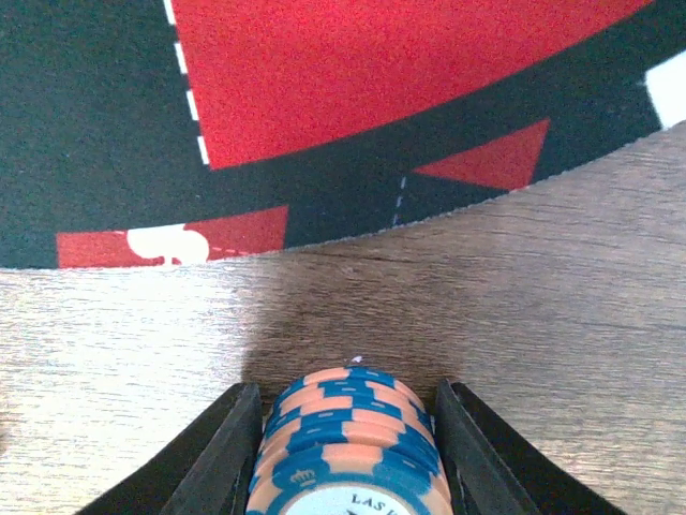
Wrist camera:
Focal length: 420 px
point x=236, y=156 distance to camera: 75 millimetres
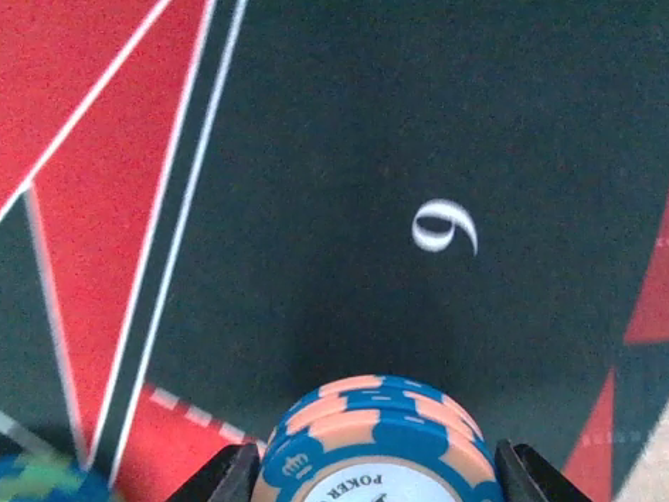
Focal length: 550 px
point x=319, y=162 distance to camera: 105 millimetres
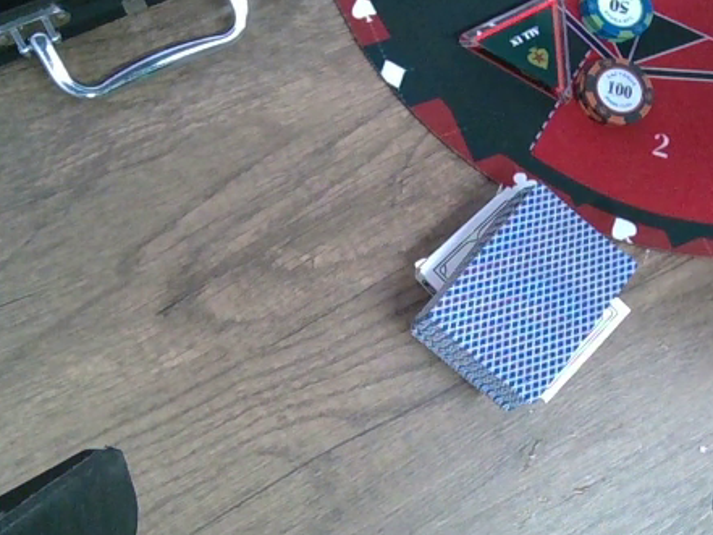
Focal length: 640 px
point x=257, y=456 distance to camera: 306 millimetres
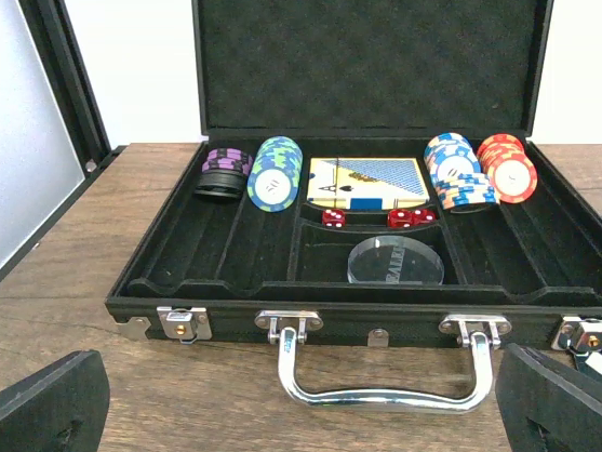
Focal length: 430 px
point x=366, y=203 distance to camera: 320 millimetres
